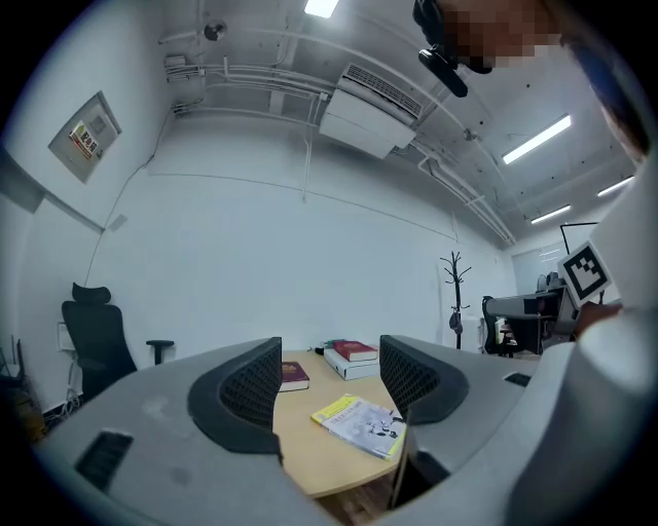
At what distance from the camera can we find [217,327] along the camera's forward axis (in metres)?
0.87

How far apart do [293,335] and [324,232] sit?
2.850 feet

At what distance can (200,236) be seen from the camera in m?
0.95

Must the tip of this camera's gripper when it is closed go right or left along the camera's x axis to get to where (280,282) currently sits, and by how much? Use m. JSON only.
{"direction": "left", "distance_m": 0.389}

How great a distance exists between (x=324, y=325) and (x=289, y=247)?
2.198 feet

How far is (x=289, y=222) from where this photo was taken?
123.7 cm

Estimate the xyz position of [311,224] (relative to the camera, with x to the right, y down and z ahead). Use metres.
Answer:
(-0.179, -0.331, 1.305)

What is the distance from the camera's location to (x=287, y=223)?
1.23 meters

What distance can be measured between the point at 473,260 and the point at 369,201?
100.19 inches

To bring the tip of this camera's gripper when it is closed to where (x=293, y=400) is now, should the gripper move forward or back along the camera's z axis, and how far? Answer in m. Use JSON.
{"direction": "forward", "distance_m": 0.330}

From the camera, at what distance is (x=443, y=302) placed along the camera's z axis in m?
1.77

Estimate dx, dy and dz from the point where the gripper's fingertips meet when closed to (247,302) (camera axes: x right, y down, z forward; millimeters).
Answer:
(-599, 225, 883)

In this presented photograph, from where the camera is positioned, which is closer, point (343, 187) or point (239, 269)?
point (239, 269)

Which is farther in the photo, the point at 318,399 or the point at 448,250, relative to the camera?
the point at 448,250

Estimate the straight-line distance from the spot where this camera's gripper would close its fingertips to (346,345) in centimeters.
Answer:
87.6

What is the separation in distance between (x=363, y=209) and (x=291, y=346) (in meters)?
1.44

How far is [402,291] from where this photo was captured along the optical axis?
1524 millimetres

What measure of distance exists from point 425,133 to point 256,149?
208.2 cm

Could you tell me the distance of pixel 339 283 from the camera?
1284 millimetres

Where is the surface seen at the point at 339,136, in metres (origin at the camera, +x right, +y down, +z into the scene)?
(0.086, -1.373, 1.405)

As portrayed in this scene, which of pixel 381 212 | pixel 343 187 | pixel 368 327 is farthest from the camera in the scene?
pixel 381 212

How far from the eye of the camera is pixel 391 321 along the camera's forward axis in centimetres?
139.4

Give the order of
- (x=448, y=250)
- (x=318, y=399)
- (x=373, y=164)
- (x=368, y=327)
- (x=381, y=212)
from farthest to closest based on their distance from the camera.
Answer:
(x=448, y=250) > (x=373, y=164) > (x=381, y=212) > (x=368, y=327) > (x=318, y=399)

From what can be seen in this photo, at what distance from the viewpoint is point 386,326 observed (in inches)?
53.58

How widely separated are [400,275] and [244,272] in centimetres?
145.3

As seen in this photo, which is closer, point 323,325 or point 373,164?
point 323,325

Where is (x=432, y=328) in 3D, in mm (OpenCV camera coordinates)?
(1205, 787, 1598)
